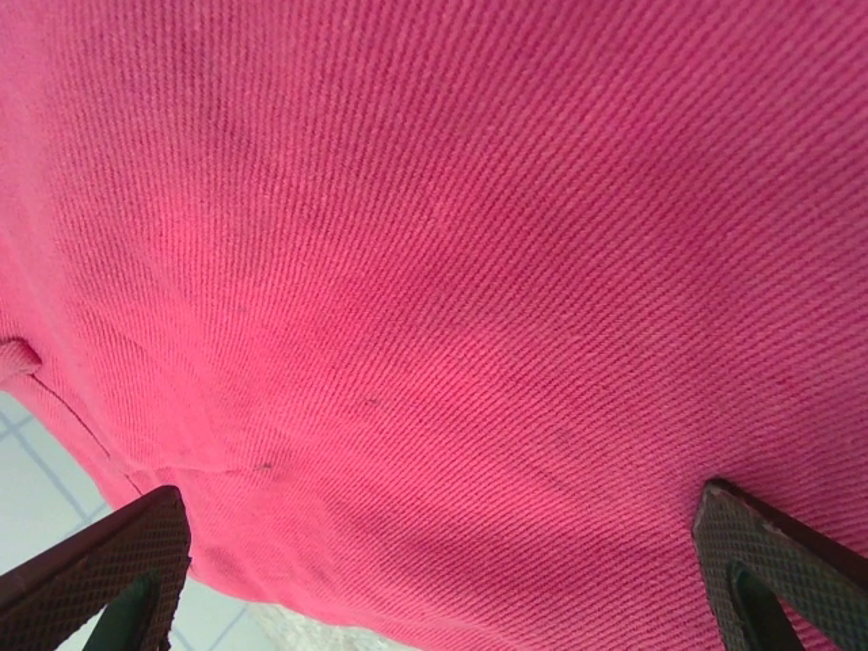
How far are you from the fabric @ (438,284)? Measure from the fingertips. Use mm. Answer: 42 mm
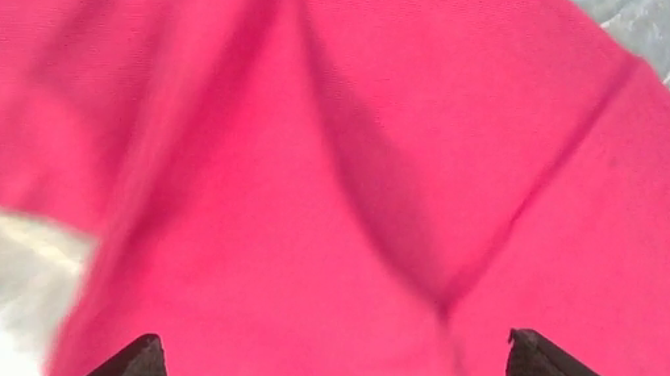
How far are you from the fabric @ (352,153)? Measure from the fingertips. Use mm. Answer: 167 mm
